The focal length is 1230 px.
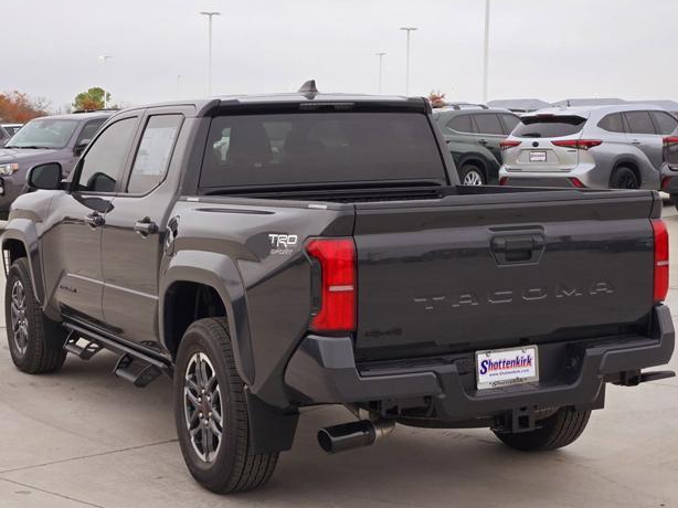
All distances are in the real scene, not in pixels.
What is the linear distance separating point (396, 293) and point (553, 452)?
213 centimetres

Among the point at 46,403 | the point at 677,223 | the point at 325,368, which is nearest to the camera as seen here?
the point at 325,368

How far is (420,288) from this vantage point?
5.02 metres

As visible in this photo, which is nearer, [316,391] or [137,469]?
[316,391]

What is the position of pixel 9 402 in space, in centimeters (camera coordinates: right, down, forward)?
(-207, 93, 769)

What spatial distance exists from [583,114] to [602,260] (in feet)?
48.7

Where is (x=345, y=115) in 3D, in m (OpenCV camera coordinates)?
(0.03, -0.77, 6.78)

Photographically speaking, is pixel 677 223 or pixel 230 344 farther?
pixel 677 223

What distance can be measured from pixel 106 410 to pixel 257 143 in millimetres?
2103

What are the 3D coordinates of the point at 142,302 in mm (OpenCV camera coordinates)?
(-1052, 258, 6591)

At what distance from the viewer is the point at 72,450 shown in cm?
660

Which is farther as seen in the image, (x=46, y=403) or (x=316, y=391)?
(x=46, y=403)

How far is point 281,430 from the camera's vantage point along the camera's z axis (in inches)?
216

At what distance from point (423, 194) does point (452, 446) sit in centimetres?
142

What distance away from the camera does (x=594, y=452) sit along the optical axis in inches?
263

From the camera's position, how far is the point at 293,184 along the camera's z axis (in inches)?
260

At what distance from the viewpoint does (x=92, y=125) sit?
1888 cm

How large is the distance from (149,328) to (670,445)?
2.94 meters

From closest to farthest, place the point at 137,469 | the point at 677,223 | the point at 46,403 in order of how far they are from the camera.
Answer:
the point at 137,469
the point at 46,403
the point at 677,223

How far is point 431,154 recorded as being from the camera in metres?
7.04

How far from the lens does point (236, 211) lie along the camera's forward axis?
5620 mm

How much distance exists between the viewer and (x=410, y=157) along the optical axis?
696 cm

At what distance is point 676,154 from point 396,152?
12.7 m
